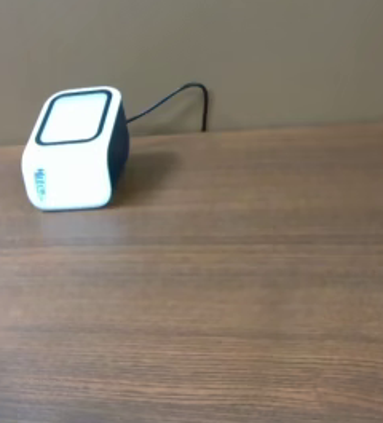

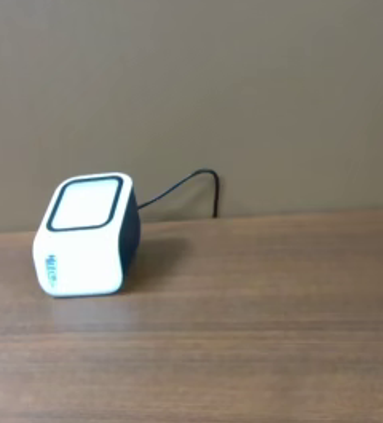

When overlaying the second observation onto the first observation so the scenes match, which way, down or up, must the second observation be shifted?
Up.

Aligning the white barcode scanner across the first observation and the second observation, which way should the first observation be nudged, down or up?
Down.

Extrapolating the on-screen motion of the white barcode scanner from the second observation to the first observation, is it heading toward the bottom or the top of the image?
The top.

